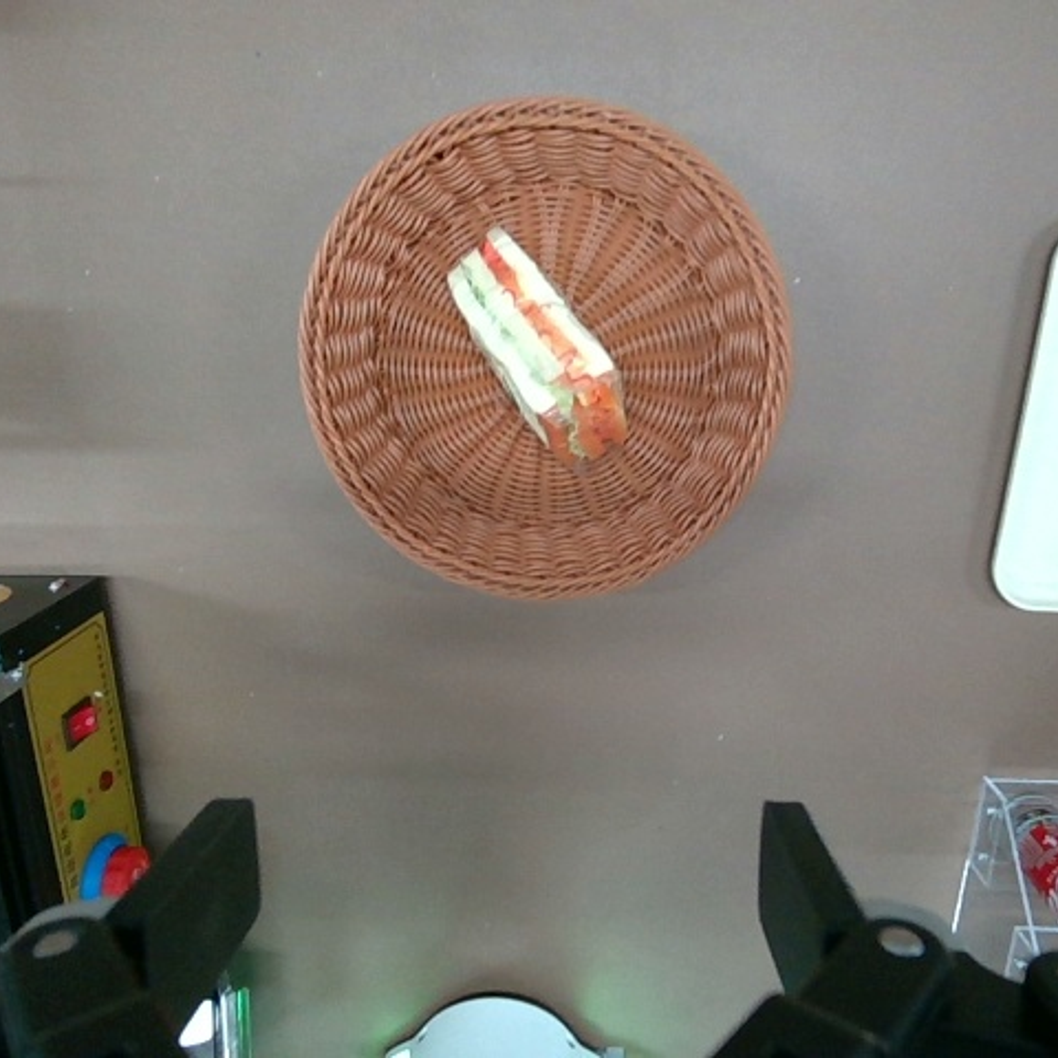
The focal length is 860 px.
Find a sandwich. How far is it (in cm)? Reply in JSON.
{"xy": [538, 344], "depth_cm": 45.9}
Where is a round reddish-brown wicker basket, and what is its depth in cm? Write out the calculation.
Position in the image: (397, 488)
Endpoints: (545, 100), (545, 598)
Size in pixels = 598 − 100 = 498 px
True size ≈ 29.1 cm
Depth = focal length × true size / size in pixels = 860 × 29.1 / 498 = 50.3 cm
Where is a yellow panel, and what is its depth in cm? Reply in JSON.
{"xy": [67, 730], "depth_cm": 55.4}
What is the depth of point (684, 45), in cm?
51.4
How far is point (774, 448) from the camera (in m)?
0.580
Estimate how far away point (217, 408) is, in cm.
57.7
